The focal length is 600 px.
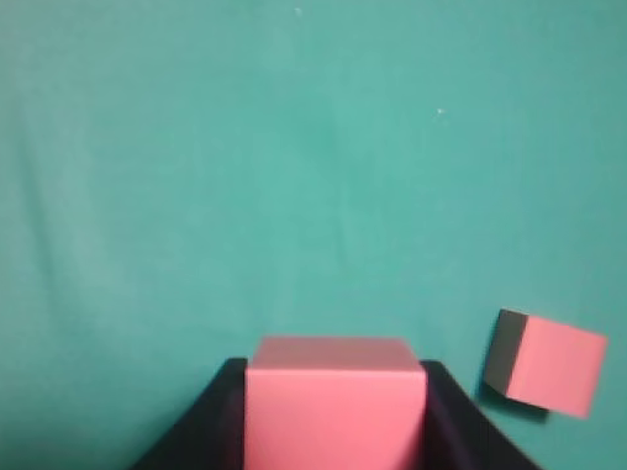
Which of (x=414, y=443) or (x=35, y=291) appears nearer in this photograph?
(x=414, y=443)

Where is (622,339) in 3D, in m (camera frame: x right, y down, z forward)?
(0.128, 0.043, 0.248)

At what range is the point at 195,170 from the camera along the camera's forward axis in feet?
0.807

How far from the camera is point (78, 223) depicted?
0.246 meters

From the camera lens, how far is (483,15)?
0.245 m

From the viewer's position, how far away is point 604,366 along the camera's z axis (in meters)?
0.248

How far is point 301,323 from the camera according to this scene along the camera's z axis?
9.76 inches

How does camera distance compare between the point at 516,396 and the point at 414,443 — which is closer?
the point at 414,443

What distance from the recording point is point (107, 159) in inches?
9.64

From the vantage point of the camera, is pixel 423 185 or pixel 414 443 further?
pixel 423 185

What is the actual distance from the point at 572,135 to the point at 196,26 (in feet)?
0.523

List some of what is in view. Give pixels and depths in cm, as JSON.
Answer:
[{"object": "held cube", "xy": [332, 438], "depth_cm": 10.3}]

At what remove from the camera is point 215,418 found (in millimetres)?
93

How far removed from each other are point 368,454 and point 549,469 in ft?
0.590

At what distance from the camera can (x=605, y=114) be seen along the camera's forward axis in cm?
24.7

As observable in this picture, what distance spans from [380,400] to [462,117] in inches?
6.66

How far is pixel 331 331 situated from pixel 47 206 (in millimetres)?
123

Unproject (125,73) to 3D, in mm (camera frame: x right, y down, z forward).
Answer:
(-75, -64, 244)
